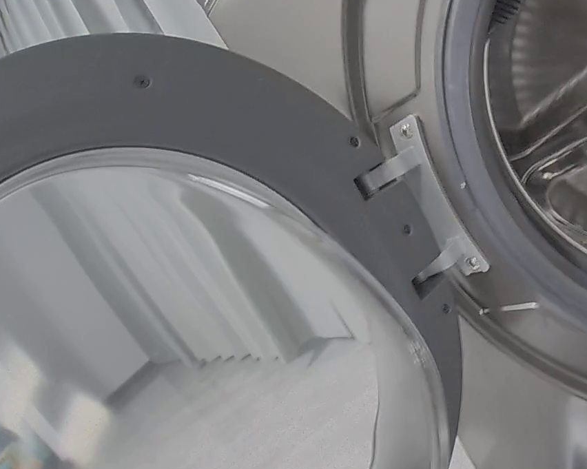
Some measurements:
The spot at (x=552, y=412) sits 23 centimetres from the camera.
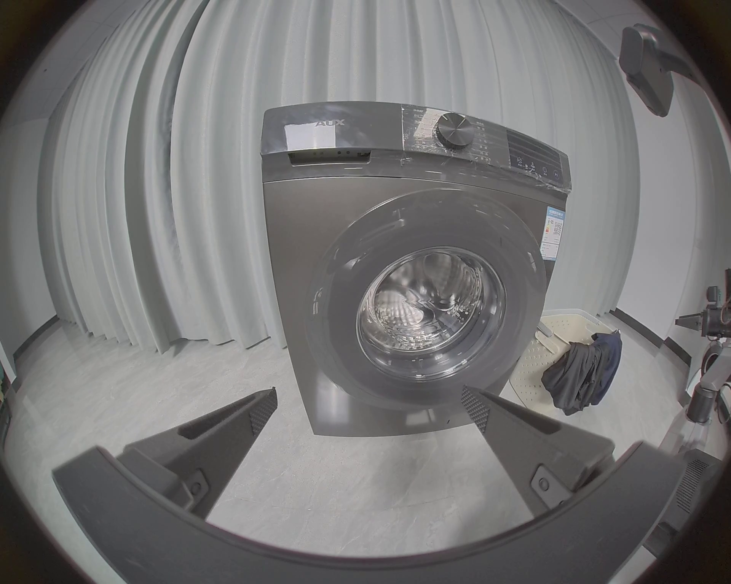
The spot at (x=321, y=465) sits 46 centimetres from the camera.
